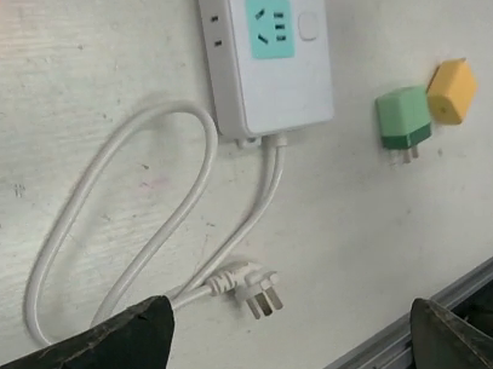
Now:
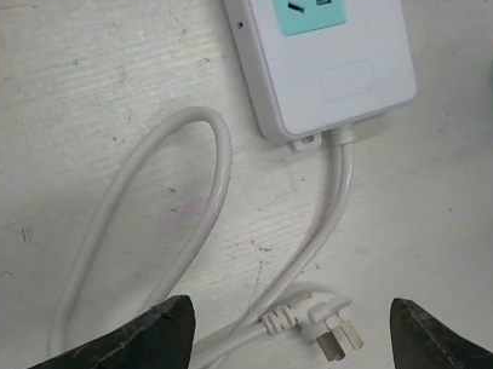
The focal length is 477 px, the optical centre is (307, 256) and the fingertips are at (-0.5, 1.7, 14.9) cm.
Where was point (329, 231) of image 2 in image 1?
[260, 215]
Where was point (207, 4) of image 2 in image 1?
[187, 21]
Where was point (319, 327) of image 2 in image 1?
[253, 289]
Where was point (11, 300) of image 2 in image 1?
out of view
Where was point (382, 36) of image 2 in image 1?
[315, 71]
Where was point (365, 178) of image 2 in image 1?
[286, 176]
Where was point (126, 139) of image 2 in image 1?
[114, 118]
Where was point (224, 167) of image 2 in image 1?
[212, 156]
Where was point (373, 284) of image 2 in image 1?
[285, 260]
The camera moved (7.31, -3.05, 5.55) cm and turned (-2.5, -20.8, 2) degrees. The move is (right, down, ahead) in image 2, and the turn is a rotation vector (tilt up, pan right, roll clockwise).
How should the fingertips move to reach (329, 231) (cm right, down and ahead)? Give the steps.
In image 1: (260, 215)
Lens distortion: small
Corrected for the turn = (260, 215) rotated by (2.5, 20.8, -2) degrees = (435, 191)
Disparity in x = 435 - 329 = 106 px
Pixels from centre = 435 - 307 = 128 px
Depth = (focal length * move right - pixels from centre * move ahead) / disparity = (477 * 7.31 - 128 * 5.55) / 106 = (3486.87 - 710.4) / 106 = 2776.47 / 106 = 26.2 cm
Right of the camera = (x - centre x) * depth / focal length = (329 - 307) * 26.2 / 477 = 1.2 cm
Down from the camera = (y - centre y) * depth / focal length = (231 - 256) * 26.2 / 477 = -1.4 cm
From the fingertips = (right, down, depth) - fingertips = (1.2, -1.4, 26.2) - (-0.5, 1.7, 14.9) = (1.7, -3.1, 11.3) cm
Between the fingers? no
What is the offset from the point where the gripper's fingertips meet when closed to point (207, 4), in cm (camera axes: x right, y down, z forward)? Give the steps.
In image 1: (187, 21)
Lens distortion: small
Corrected for the turn = (187, 21) rotated by (2.5, 20.8, -2) degrees = (354, 3)
Disparity in x = 354 - 207 = 147 px
Pixels from centre = 354 - 307 = 47 px
Depth = (focal length * move right - pixels from centre * move ahead) / disparity = (477 * 7.31 - 47 * 5.55) / 147 = (3486.87 - 260.85) / 147 = 3226.02 / 147 = 21.9 cm
Right of the camera: about -4.6 cm
Down from the camera: about -11.7 cm
From the fingertips = (right, down, depth) - fingertips = (-4.6, -11.7, 21.9) - (-0.5, 1.7, 14.9) = (-4.1, -13.4, 7.0) cm
Between the fingers? no
